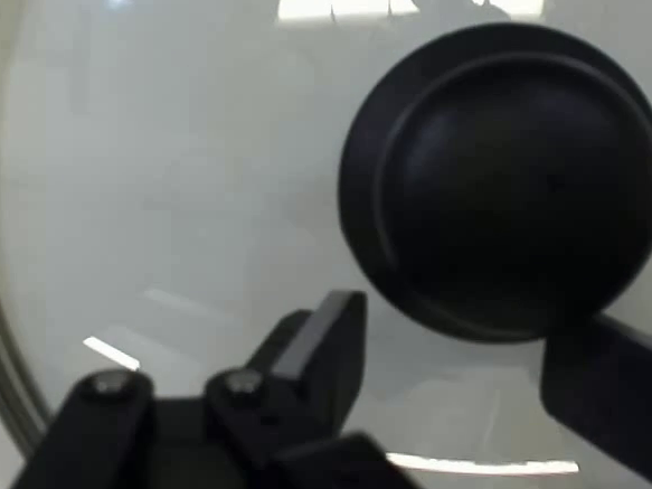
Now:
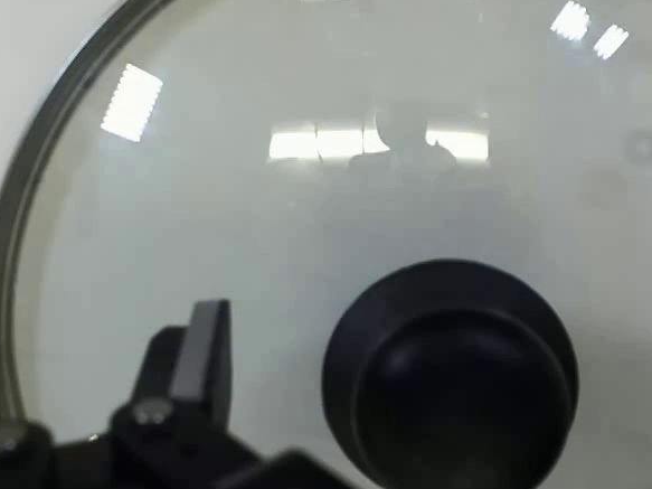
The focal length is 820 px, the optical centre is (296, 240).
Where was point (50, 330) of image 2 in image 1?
[15, 151]
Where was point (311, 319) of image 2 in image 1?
[327, 135]
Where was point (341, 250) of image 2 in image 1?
[365, 47]
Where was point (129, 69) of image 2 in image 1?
out of view
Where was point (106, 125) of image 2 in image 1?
out of view
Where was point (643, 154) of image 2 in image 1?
out of view
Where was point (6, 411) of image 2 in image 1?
out of view
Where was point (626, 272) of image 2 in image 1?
out of view
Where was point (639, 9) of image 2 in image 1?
out of view
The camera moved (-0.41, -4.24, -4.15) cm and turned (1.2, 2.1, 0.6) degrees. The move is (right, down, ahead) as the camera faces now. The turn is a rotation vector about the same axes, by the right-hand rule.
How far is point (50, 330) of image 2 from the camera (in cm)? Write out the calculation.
Same point in image 1: (15, 151)
Lens distortion: small
Corrected for the turn = (15, 151) rotated by (-1.2, -2.1, -0.6) degrees = (-19, 170)
Disparity in y = 170 - 330 = -160 px
Pixels from centre = 170 - 240 = -70 px
Depth = (focal length * move down - pixels from centre * move ahead) / disparity = (820 * (-4.24) - (-70) * (-4.15)) / (-160) = (-3476.8 - 290.5) / (-160) = -3767.3 / (-160) = 23.5 cm
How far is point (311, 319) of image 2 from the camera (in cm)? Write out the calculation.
Same point in image 1: (327, 135)
Lens distortion: small
Corrected for the turn = (327, 135) rotated by (-1.2, -2.1, -0.6) degrees = (296, 152)
Disparity in y = 152 - 319 = -167 px
Pixels from centre = 152 - 240 = -88 px
Depth = (focal length * move down - pixels from centre * move ahead) / disparity = (820 * (-4.24) - (-88) * (-4.15)) / (-167) = (-3476.8 - 365.2) / (-167) = -3842 / (-167) = 23.0 cm
